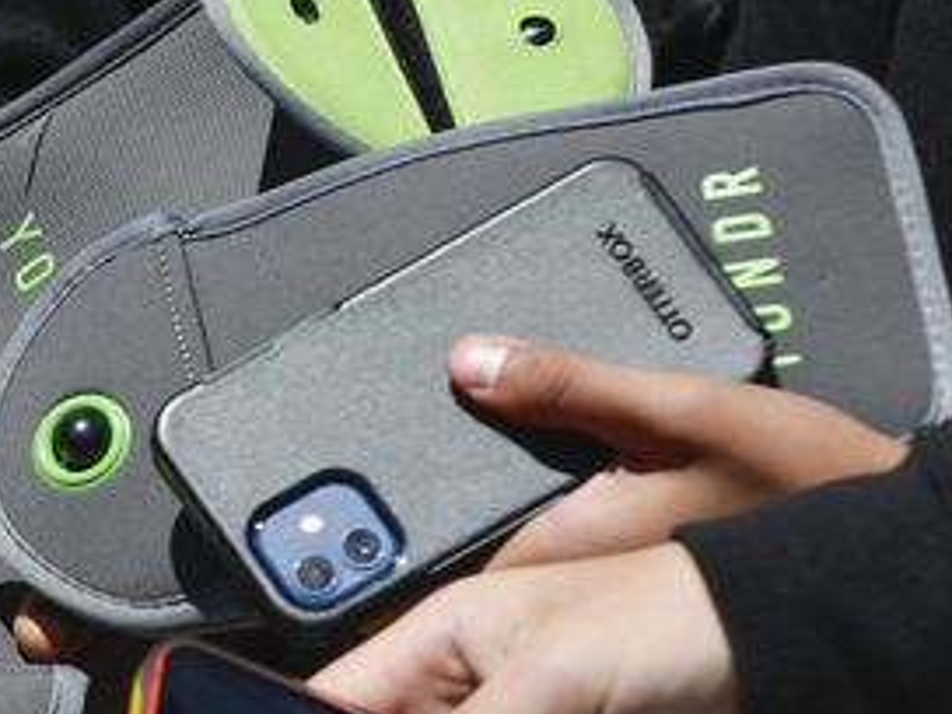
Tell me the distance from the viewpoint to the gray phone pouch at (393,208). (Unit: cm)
~106.7 cm

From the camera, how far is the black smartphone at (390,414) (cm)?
~103.4 cm

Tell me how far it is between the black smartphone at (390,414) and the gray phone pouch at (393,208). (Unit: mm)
~60 mm

